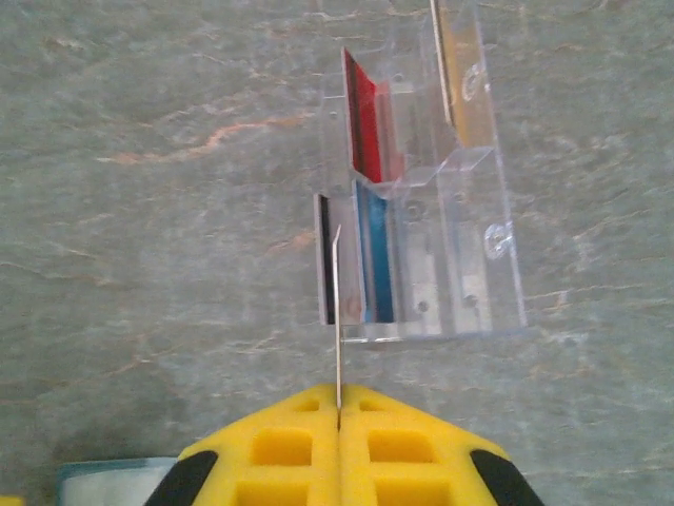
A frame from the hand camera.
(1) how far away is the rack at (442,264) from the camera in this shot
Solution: 30.6 cm.
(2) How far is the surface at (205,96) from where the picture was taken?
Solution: 34.6 cm.
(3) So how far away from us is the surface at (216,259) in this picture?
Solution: 31.8 cm.
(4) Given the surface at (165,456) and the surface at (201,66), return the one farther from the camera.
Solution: The surface at (201,66).
